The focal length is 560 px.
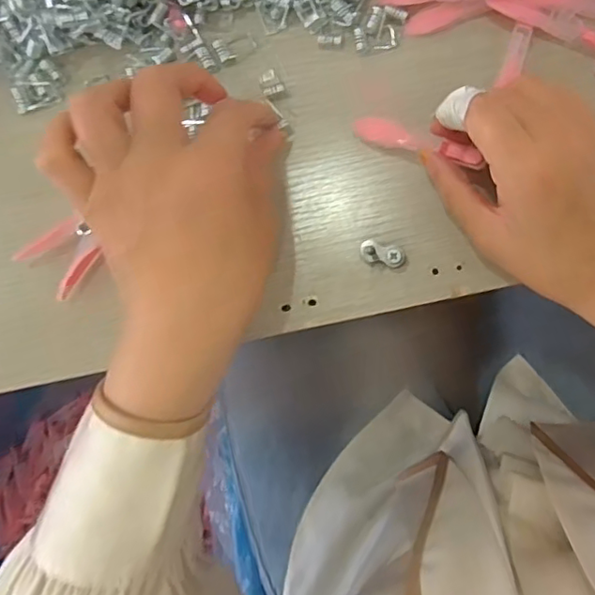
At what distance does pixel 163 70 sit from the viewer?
0.859 ft

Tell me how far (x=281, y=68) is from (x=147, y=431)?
0.202 m

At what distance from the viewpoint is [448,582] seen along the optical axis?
0.266 metres

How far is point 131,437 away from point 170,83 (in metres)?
0.157

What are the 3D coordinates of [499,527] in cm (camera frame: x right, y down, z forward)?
(10.3, 11.2, 28.4)

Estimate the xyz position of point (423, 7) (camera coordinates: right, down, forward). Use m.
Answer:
(0.074, -0.171, 0.302)

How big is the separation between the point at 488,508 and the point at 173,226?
21.4 centimetres

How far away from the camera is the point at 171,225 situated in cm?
25.7

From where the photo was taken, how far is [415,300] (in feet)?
1.001

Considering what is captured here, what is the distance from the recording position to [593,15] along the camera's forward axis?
0.917 ft

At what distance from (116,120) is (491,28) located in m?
0.207

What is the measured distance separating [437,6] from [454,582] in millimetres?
298

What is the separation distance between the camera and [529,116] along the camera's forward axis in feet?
0.781

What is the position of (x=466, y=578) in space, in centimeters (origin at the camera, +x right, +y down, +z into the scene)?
(7.9, 12.3, 26.2)

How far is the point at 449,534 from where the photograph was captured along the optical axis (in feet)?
0.976

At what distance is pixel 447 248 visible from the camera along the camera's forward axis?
0.991ft

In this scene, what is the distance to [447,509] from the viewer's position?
32.1 cm
